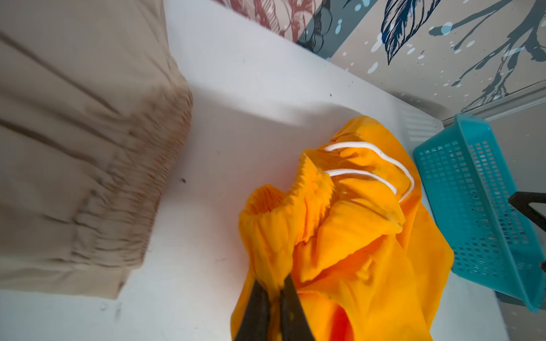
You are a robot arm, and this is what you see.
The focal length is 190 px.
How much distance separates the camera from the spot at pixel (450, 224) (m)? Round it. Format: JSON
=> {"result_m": 0.43}
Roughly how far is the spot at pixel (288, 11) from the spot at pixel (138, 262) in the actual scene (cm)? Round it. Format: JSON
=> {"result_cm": 38}
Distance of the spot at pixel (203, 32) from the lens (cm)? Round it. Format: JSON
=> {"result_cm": 26}
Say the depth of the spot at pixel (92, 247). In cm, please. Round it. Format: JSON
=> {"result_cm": 13}
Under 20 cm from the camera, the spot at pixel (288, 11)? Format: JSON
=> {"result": false}
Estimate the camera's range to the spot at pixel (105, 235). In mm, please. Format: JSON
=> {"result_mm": 129}
